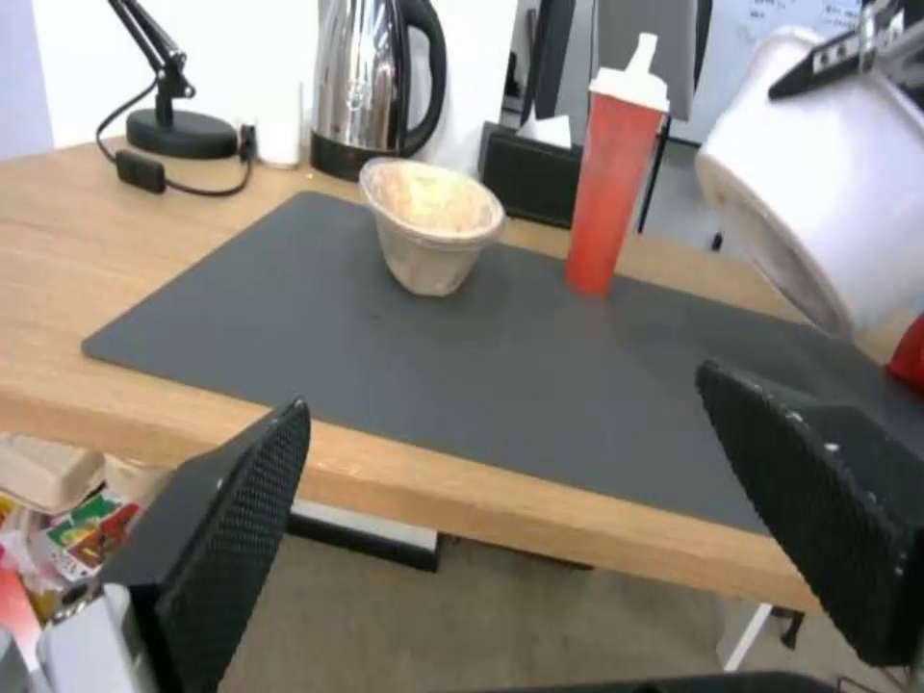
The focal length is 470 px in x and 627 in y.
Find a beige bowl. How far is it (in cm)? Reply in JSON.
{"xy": [434, 208], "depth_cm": 57.8}
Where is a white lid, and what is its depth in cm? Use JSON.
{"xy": [633, 85], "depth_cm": 49.3}
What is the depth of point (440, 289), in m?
0.471
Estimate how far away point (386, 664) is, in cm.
106.9
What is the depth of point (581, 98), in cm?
278.4
